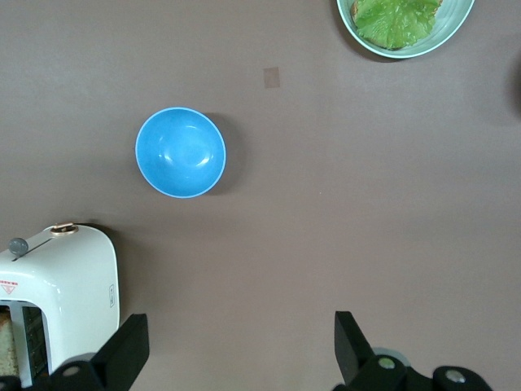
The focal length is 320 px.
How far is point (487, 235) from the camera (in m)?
0.550
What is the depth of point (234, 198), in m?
0.545
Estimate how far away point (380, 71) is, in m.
0.491
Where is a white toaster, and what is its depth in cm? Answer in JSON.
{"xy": [59, 288], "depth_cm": 42.2}
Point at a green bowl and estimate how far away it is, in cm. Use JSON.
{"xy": [451, 15], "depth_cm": 46.3}
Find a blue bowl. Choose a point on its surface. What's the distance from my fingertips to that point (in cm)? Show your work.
Where the fingertips would meet: at (243, 318), depth ≈ 16.4 cm
Blue bowl: at (180, 144), depth ≈ 51.5 cm
Forward = object depth - fingertip depth = 51.5 - 16.4 = 35.1 cm
Right of the fingertips ≈ -12.5 cm
Down from the fingertips ≈ -15.1 cm
Straight-line distance = sqrt(forward^2 + right^2 + down^2) = sqrt(35.1^2 + (-12.5)^2 + (-15.1)^2) = 40.2 cm
